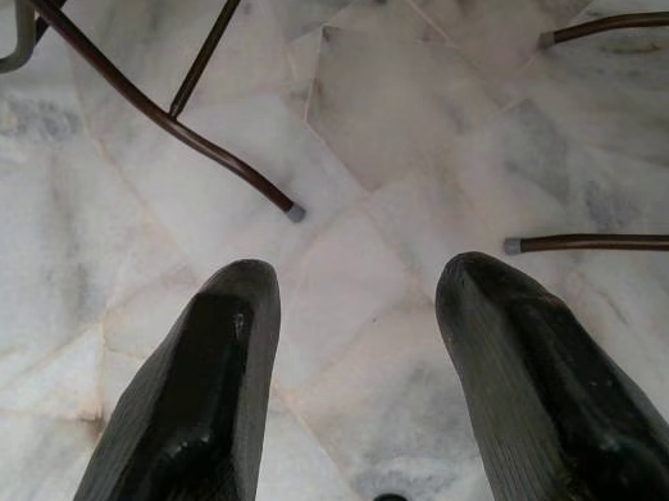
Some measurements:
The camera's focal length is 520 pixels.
Of the two, the surface at column 49, row 381 and the surface at column 369, row 55, the farther is the surface at column 369, row 55.
The distance between the lens and the surface at column 508, row 36 is 94.8 centimetres.
The Euclidean distance from the surface at column 342, row 92 to the surface at column 192, row 196 measures 31.4 centimetres.
The 3D distance between the surface at column 49, row 381 and the surface at column 369, row 55 comes to 73.6 centimetres.
Looking through the camera, the surface at column 192, row 196 is about 83.2 centimetres away.
